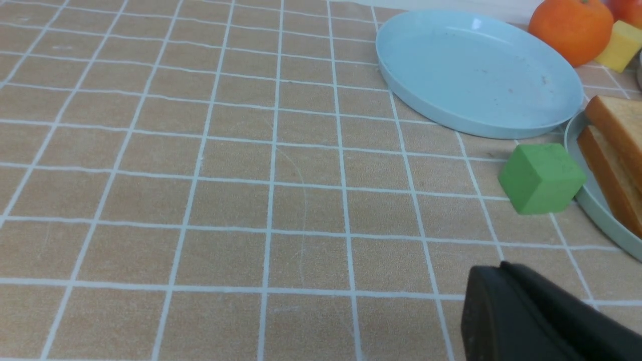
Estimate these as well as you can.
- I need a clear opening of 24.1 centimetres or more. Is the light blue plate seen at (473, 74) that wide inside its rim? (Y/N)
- N
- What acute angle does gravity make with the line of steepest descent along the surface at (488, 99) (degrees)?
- 89°
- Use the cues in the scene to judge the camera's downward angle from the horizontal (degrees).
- 46°
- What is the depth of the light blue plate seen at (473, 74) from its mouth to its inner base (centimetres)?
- 1.7 centimetres
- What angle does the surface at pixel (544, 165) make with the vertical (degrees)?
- 88°
